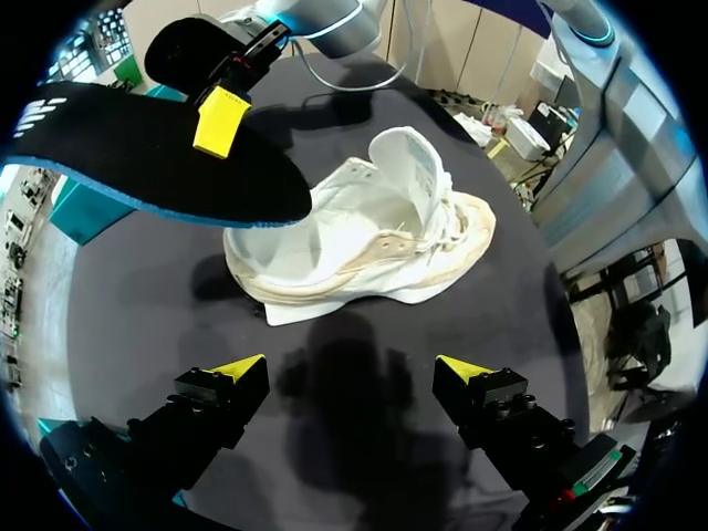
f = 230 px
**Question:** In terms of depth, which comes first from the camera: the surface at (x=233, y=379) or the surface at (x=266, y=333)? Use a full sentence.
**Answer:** Between the surface at (x=233, y=379) and the surface at (x=266, y=333), the one more in the foreground is the surface at (x=233, y=379).

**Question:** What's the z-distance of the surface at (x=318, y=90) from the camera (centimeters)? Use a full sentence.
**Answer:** The surface at (x=318, y=90) sits 43.9 centimetres from the camera.

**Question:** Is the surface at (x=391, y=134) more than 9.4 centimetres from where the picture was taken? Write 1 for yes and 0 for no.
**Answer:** 1

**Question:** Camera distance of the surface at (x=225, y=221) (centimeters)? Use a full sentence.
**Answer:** By my estimate, the surface at (x=225, y=221) is 8.6 centimetres from the camera.

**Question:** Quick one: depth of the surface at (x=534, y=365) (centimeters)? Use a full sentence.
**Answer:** From the viewpoint of this photo, the surface at (x=534, y=365) is 22.0 centimetres away.

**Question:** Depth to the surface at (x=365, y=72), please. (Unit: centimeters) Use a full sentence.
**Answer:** The scene depth at the surface at (x=365, y=72) is 50.0 centimetres.

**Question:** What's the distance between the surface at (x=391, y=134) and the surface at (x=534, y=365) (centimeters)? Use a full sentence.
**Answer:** The distance separating the surface at (x=391, y=134) and the surface at (x=534, y=365) is roughly 31.7 centimetres.

